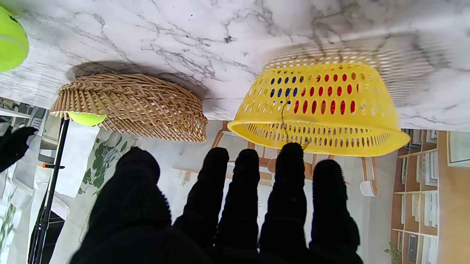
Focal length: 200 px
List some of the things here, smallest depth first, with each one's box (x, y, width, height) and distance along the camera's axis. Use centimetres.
1. yellow plastic basket: [228, 63, 182, 94]; 15.1 cm
2. brown wicker basket: [50, 74, 157, 68]; 27.8 cm
3. green tennis ball: [68, 112, 39, 14]; 38.1 cm
4. wooden bookshelf: [391, 130, 48, 134]; 60.6 cm
5. wooden chair: [359, 157, 19, 40]; 64.6 cm
6. black tripod stand: [28, 118, 41, 146]; 106.9 cm

